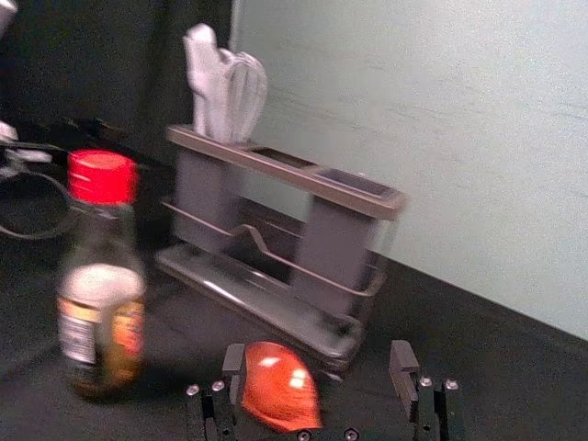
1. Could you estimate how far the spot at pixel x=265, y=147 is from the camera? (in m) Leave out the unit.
0.363
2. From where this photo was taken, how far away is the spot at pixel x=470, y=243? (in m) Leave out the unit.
0.790
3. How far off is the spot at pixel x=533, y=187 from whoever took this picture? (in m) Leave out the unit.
0.708
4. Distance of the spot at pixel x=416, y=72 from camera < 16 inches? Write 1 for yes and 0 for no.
0
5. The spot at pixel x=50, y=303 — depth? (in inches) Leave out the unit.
13.0
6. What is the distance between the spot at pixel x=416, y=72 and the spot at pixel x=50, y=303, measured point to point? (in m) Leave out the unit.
0.752
